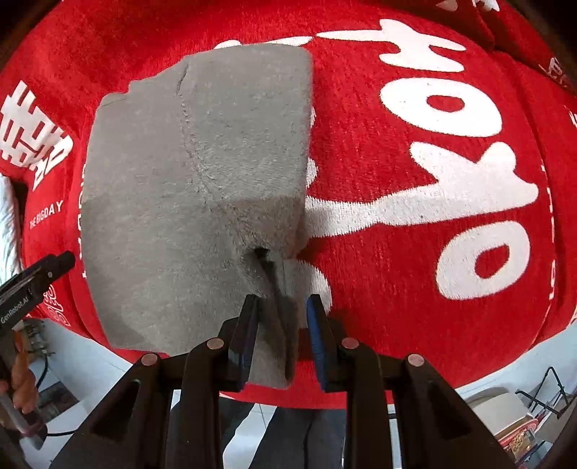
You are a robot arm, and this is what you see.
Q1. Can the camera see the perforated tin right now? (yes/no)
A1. No

